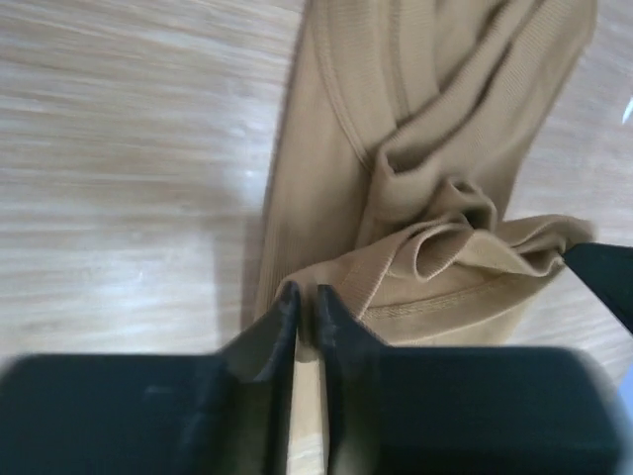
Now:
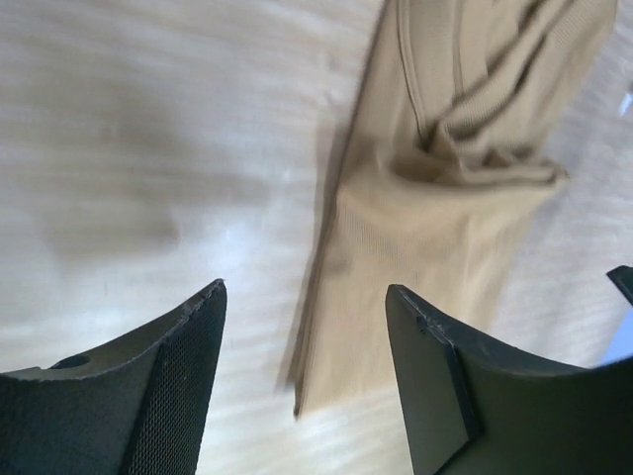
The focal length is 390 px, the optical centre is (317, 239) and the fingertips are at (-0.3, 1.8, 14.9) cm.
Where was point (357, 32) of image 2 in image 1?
[271, 56]
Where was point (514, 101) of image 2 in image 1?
[477, 117]
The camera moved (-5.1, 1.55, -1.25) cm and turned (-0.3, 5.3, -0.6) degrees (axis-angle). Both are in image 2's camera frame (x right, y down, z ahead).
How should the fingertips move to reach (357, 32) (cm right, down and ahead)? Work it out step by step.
Match in image 1: (271, 56)
Lens distortion: small
Corrected for the turn = (271, 56) rotated by (0.3, -5.3, 0.6) degrees = (236, 50)
Shift in x = 236 - 357 = -121 px
Pixels from centre = 236 - 317 = -81 px
Depth = (focal length × move right - pixels from centre × move ahead) / shift = (390 × (-5.1) - (-81) × (-1.25)) / (-121) = (-1989 - 101.25) / (-121) = -2090.25 / (-121) = 17.3 cm
Right of the camera = (x - centre x) × depth / focal length = (357 - 317) × 17.3 / 390 = 1.8 cm
Down from the camera = (y - centre y) × depth / focal length = (32 - 239) × 17.3 / 390 = -9.2 cm
Offset = (right, down, depth) - fingertips = (1.8, -9.2, 17.3) - (-0.3, 1.8, 14.9) = (2.1, -11.0, 2.4) cm
Between the fingers? no
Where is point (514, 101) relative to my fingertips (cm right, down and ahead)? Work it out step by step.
Match in image 1: (477, 117)
Lens distortion: small
Corrected for the turn = (477, 117) rotated by (0.3, -5.3, 0.6) degrees = (438, 120)
Shift in x = 438 - 514 = -76 px
Pixels from centre = 438 - 317 = 121 px
Depth = (focal length × move right - pixels from centre × move ahead) / shift = (390 × (-5.1) - 121 × (-1.25)) / (-76) = (-1989 - (-151.25)) / (-76) = -1837.75 / (-76) = 24.2 cm
Right of the camera ≈ 12.4 cm
Down from the camera ≈ -8.7 cm
Offset = (right, down, depth) - fingertips = (12.4, -8.7, 24.2) - (-0.3, 1.8, 14.9) = (12.7, -10.5, 9.3) cm
Between the fingers? no
